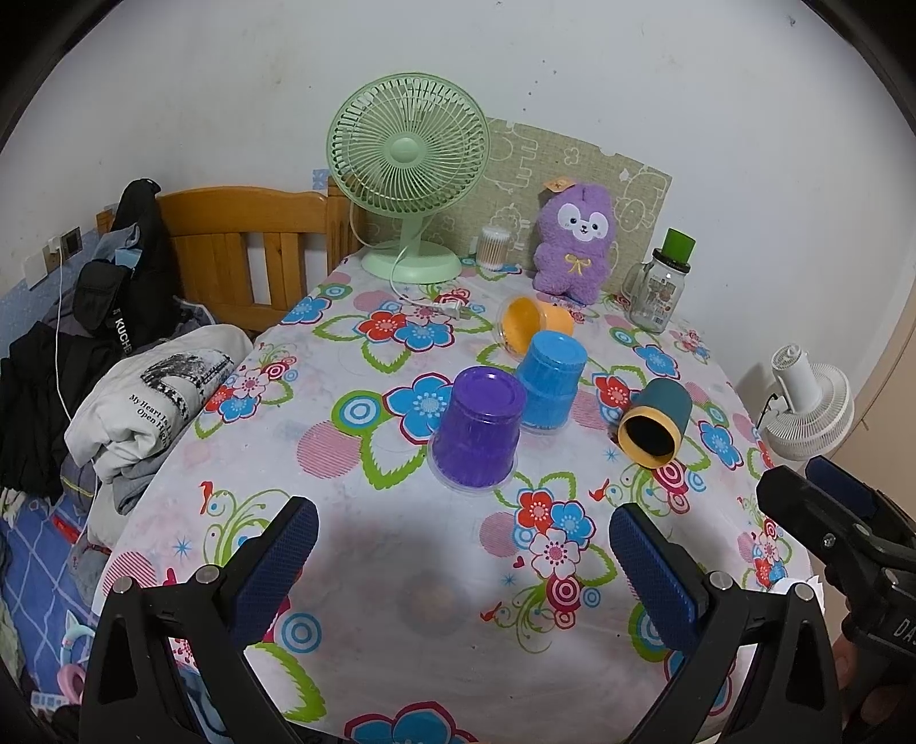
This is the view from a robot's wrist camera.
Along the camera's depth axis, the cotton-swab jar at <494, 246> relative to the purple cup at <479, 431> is farther.
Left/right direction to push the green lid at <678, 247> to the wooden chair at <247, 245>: left.
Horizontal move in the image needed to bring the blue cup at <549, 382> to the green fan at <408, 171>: left.
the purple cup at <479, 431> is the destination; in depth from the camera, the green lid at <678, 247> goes closer
